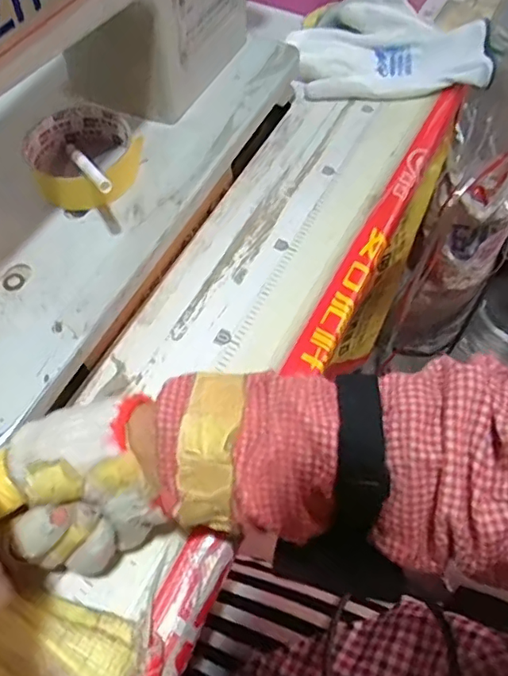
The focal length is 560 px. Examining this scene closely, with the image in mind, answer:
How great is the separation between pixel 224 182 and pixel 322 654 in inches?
15.21

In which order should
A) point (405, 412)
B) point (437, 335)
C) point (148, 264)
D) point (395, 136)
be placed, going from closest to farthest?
point (405, 412)
point (148, 264)
point (395, 136)
point (437, 335)

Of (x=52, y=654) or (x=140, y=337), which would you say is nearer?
(x=52, y=654)

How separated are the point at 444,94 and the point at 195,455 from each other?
0.487 meters

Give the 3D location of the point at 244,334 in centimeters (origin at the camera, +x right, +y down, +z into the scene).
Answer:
(-0.8, -0.3, 41.5)

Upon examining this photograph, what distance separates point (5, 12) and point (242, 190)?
25.8cm

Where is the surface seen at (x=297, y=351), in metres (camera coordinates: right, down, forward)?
(0.031, 0.010, 0.404)

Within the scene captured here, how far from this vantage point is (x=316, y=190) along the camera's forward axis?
497mm

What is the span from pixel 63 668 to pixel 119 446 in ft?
0.392

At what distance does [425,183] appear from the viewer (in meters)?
0.721

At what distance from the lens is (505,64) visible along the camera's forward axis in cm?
74.6

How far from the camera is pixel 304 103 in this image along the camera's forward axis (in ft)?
1.855

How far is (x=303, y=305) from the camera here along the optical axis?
0.424 m

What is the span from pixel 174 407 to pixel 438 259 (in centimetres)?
68.1

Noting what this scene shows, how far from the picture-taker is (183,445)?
276mm

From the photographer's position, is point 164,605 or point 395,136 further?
point 395,136

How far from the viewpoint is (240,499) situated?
0.882ft

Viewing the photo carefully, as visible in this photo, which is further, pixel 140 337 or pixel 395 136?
pixel 395 136

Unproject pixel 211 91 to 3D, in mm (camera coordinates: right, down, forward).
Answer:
(-38, -221, 485)

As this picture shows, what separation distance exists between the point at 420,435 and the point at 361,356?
708 millimetres

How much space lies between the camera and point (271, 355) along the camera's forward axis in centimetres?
39.6

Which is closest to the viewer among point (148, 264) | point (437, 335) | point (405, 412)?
point (405, 412)

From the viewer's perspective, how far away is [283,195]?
1.615 feet
